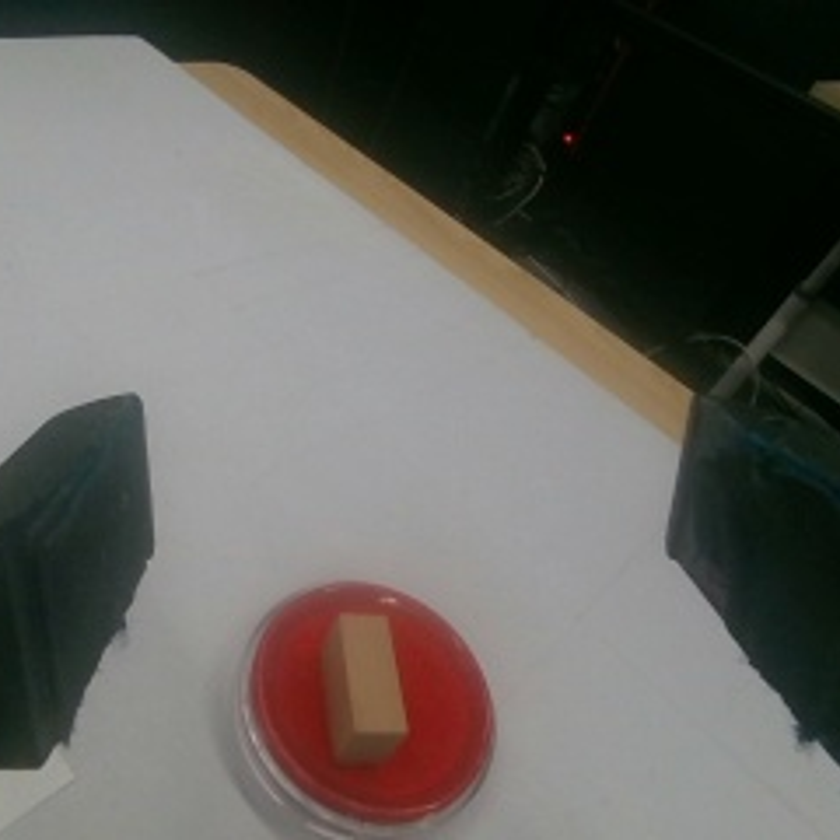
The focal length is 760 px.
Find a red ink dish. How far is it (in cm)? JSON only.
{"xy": [386, 799], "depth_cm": 20.5}
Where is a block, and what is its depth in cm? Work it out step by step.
Pixel: (362, 670)
Edges: (349, 612), (374, 761)
Size in pixels = √((374 − 349)² + (761 − 612)²) = 151 px
Real size ≈ 3.9 cm
Depth = focal length × real size / size in pixels = 760 × 3.9 / 151 = 19.6 cm
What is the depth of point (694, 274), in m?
1.653
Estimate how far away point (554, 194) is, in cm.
189.4
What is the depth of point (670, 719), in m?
0.272
